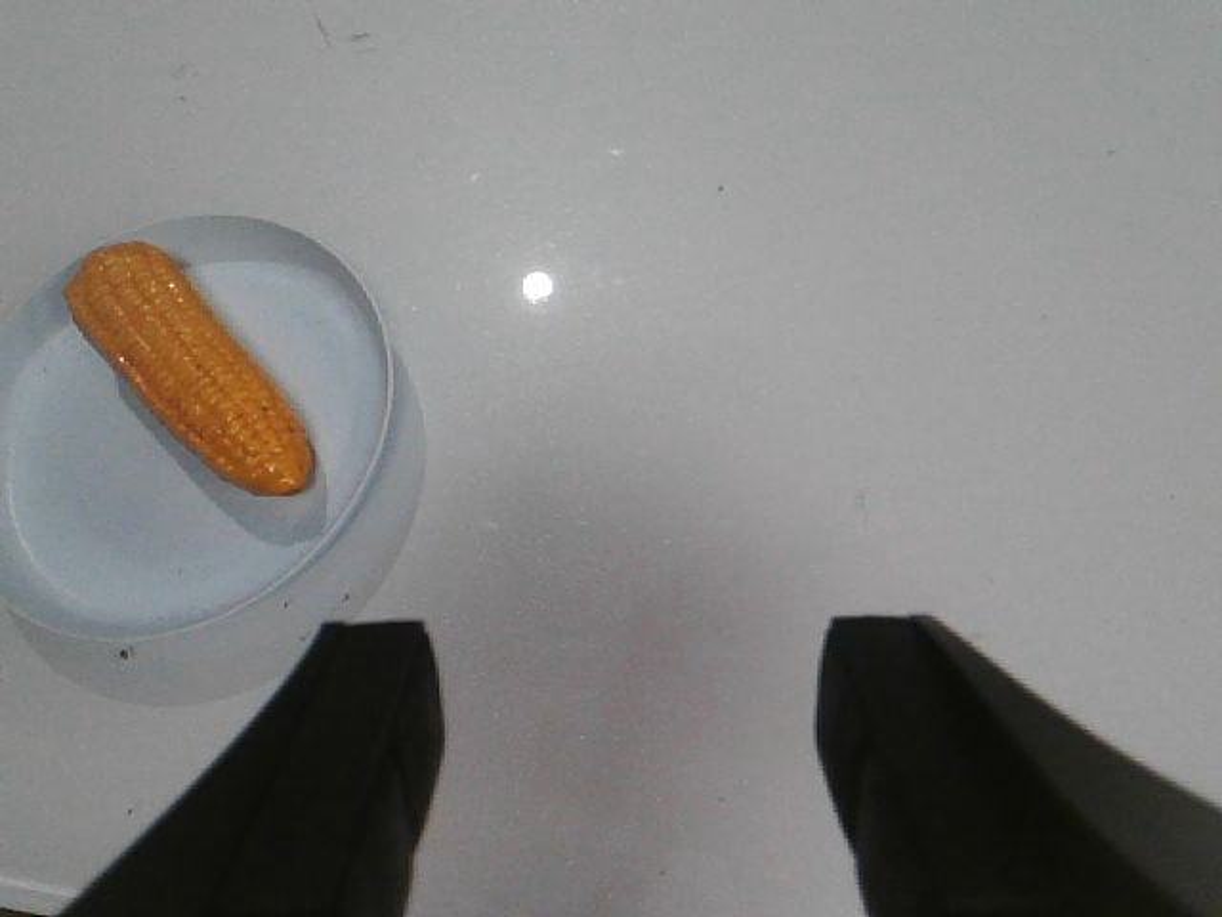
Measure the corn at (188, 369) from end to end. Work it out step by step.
Physical size ≈ 12.9 cm
Edge pixels: (93, 253), (289, 492)
Size in pixels = sqrt((289 - 93)^2 + (492 - 253)^2) = 309 px
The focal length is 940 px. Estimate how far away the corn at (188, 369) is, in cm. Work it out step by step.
Depth = focal length * physical size / size in pixels = 940 * 12.9 / 309 = 39.2 cm
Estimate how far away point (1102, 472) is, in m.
0.35
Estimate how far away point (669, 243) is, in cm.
40.6
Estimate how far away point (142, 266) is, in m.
0.38
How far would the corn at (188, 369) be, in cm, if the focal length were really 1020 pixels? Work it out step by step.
Depth = focal length * physical size / size in pixels = 1020 * 12.9 / 309 = 42.6 cm
